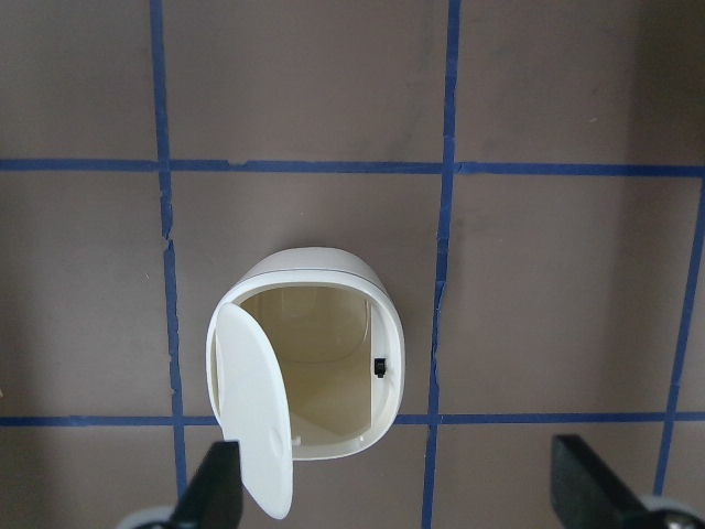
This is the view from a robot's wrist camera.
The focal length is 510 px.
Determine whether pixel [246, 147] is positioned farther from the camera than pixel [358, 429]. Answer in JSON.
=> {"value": true}
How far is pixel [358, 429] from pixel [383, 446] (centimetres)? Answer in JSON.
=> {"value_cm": 15.3}
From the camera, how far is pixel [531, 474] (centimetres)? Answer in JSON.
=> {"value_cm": 51.0}
